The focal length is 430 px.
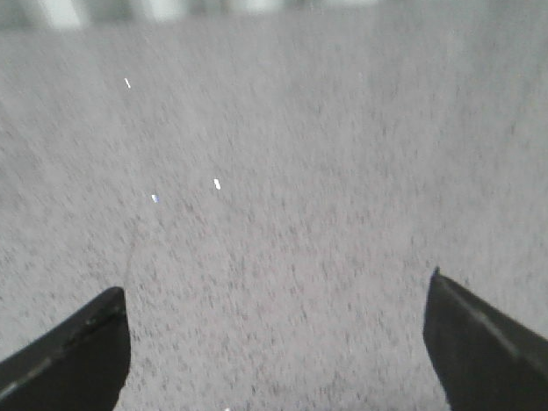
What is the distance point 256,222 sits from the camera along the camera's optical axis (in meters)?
0.340

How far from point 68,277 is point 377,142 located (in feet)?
0.915

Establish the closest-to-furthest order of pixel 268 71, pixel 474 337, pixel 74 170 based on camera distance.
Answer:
pixel 474 337 < pixel 74 170 < pixel 268 71

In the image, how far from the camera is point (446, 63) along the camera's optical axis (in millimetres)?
479

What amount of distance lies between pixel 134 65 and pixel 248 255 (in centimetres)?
30.8

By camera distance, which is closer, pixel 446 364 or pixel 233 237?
pixel 446 364

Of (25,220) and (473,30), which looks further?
(473,30)

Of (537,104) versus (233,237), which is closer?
(233,237)

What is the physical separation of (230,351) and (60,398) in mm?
200

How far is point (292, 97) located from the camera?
0.450 metres

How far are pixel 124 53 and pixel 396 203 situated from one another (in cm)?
37.7

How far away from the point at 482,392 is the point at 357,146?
0.322 metres

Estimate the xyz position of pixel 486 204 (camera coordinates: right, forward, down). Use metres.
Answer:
(0.166, 0.344, -0.001)

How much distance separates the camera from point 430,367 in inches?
10.32

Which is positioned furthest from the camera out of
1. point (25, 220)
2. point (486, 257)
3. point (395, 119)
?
point (395, 119)

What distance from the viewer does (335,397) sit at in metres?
0.253

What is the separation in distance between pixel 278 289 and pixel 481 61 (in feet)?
1.174

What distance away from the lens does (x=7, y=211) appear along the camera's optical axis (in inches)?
14.13

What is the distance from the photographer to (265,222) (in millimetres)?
340

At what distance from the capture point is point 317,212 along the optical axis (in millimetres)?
344

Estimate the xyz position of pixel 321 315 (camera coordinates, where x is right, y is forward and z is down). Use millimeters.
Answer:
(31, 287, 72)

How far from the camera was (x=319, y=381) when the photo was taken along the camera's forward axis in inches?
10.20

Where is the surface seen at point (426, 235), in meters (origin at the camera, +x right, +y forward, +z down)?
(0.113, 0.326, 0.022)
